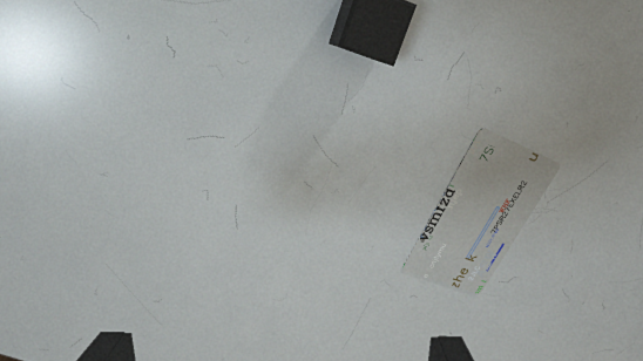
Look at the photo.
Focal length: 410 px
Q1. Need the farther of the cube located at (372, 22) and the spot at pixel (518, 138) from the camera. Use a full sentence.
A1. Checking the cube located at (372, 22) against the spot at pixel (518, 138), the farther from the camera turns out to be the spot at pixel (518, 138).

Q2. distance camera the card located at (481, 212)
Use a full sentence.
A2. From the viewpoint of this photo, the card located at (481, 212) is 22 cm away.

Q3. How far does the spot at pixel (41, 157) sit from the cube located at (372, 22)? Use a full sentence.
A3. A straight line from the cube located at (372, 22) to the spot at pixel (41, 157) would be 15 cm long.

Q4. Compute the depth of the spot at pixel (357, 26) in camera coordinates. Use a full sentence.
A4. The spot at pixel (357, 26) lies at roughly 15 cm from the camera.

